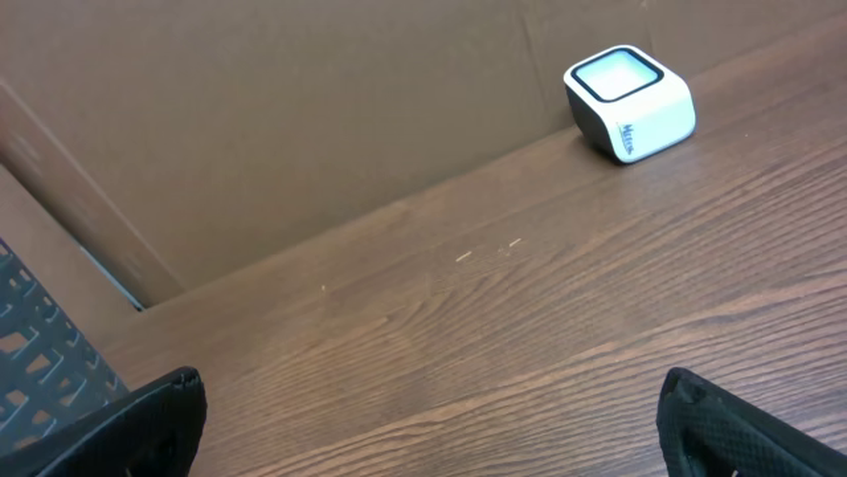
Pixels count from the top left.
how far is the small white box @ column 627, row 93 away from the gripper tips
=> 44.2 centimetres
